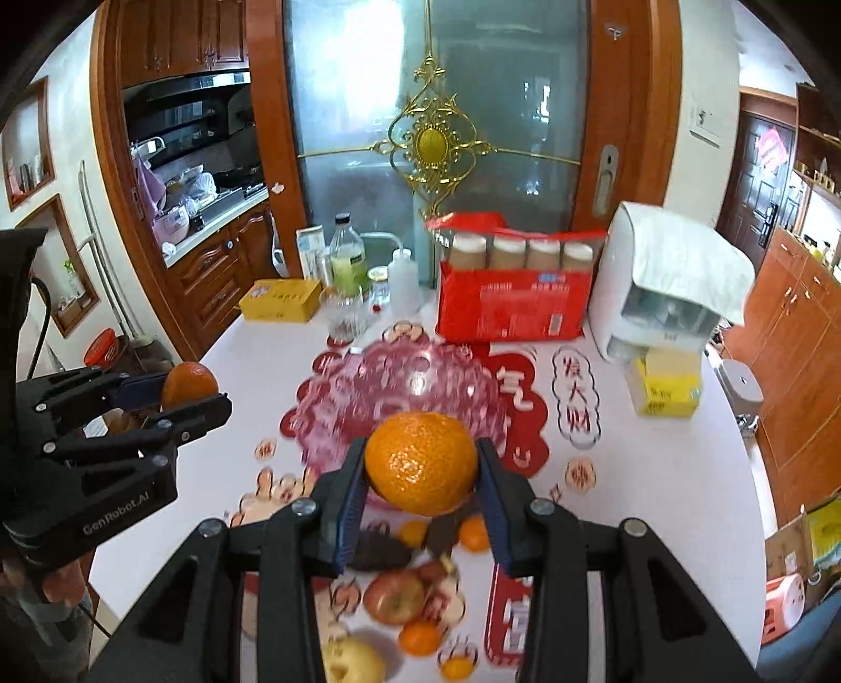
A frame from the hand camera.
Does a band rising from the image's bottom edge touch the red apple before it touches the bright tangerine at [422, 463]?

Yes

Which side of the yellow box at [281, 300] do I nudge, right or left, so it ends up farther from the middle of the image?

Right

